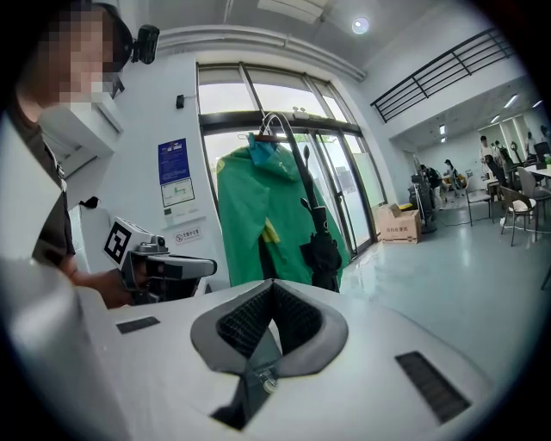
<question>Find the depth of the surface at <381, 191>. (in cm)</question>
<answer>270.6 centimetres</answer>
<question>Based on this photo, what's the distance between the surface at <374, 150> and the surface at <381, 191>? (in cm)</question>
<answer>105.8 centimetres</answer>
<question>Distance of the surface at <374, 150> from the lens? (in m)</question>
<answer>2.568 metres</answer>
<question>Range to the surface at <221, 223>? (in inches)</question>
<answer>14.8 inches</answer>
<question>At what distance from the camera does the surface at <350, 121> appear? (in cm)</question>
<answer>270.2 centimetres</answer>
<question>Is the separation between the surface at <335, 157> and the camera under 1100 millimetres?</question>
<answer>no</answer>
